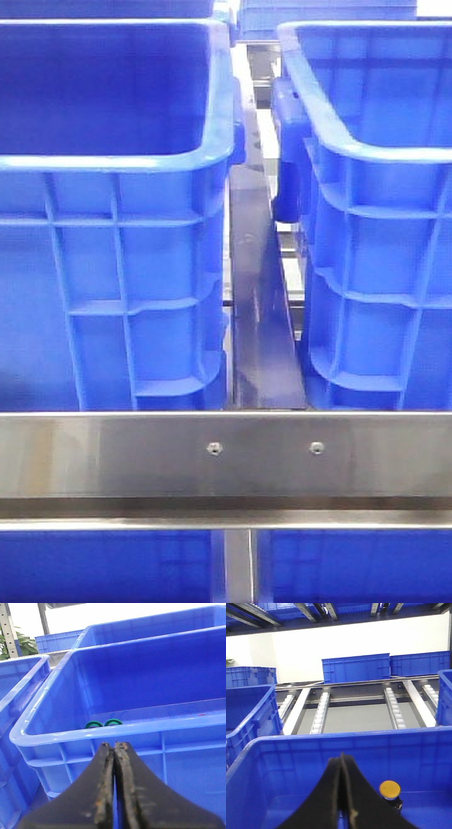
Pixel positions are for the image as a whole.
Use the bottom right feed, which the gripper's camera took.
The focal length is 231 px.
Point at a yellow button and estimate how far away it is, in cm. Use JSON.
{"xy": [390, 789], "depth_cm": 43.6}
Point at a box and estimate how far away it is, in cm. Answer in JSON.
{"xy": [352, 735], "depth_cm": 46.2}
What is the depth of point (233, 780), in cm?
39.5
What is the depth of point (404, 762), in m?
0.482
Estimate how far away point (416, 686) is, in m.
1.106
